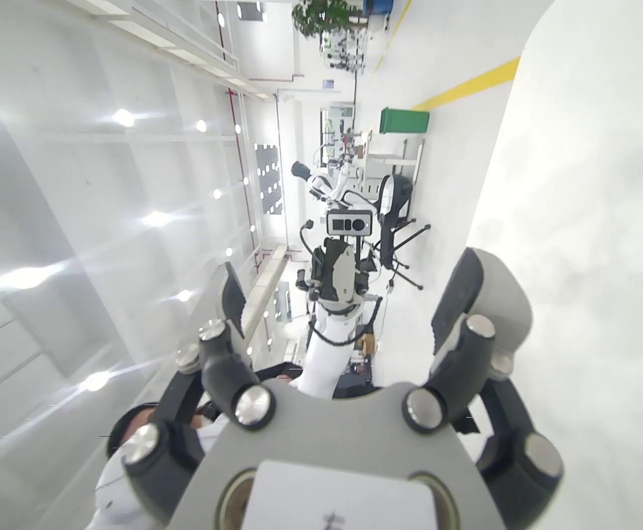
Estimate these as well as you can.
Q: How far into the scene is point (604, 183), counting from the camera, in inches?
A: Approximately 8 in
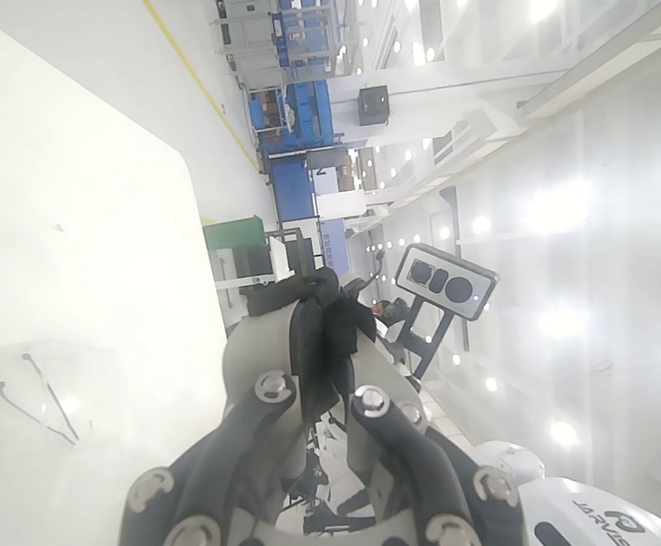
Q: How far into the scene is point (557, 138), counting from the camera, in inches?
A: Approximately 168 in
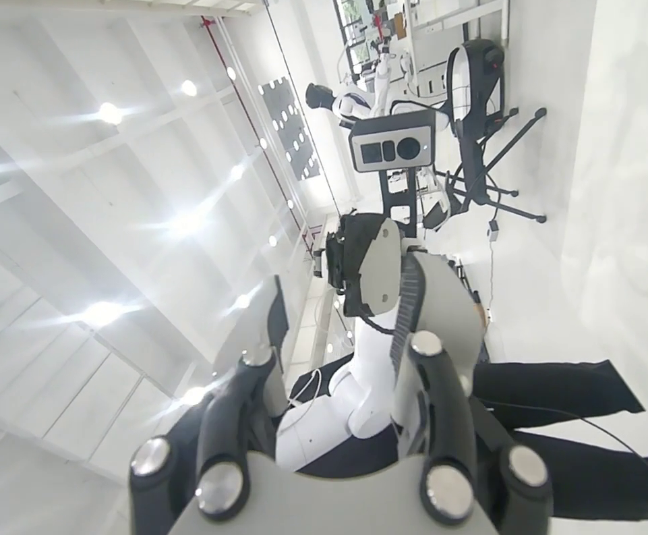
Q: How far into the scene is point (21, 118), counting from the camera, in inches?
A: Approximately 137 in
